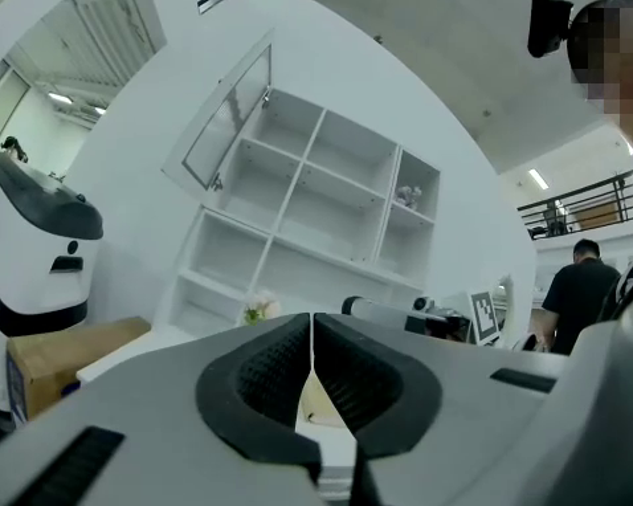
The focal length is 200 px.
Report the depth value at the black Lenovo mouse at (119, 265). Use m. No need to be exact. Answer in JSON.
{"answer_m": null}

